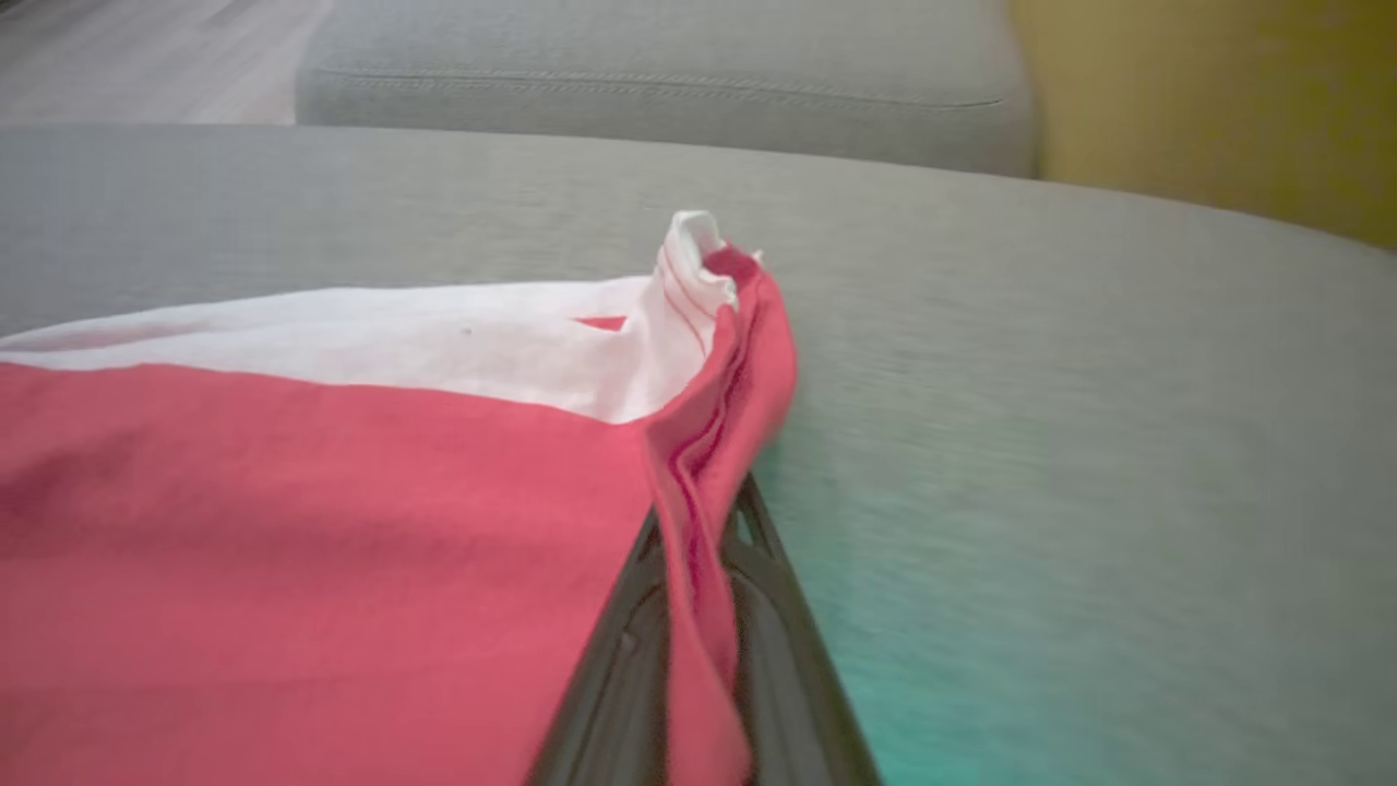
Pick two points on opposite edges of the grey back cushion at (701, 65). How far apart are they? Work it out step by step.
Physical size ~ 54.8 cm
Opposite edges: (315, 37), (1028, 89)
Apparent size = sqrt((1028 - 315)**2 + (89 - 37)**2) = 715 px
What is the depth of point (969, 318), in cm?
18.3
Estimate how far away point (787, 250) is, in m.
0.200
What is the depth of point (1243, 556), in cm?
13.6
